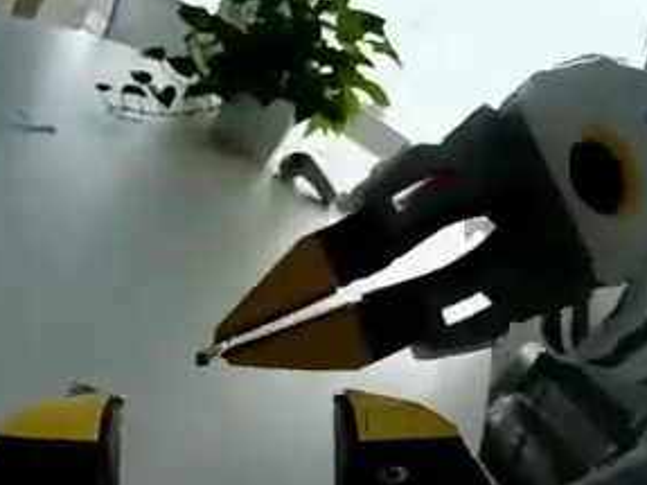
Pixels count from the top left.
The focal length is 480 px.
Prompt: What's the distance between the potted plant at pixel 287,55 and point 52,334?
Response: ~66.0 centimeters.

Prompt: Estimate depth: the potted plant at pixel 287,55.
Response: ~77.9 centimeters.

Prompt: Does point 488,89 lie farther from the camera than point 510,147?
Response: Yes.

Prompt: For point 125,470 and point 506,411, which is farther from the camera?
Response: Point 506,411.

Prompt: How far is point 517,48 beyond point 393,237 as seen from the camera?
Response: ~207.1 centimeters.

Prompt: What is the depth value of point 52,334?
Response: ~25.1 centimeters.

